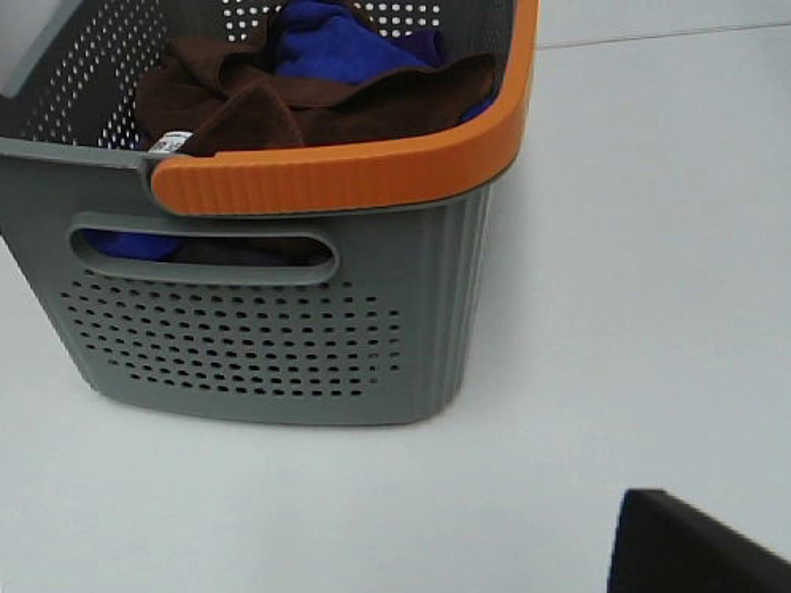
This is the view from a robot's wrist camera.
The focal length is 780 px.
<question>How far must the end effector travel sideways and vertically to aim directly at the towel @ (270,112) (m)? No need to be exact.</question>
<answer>Left 0.01m; up 0.04m</answer>
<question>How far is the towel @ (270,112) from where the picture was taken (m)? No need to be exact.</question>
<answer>0.47m</answer>
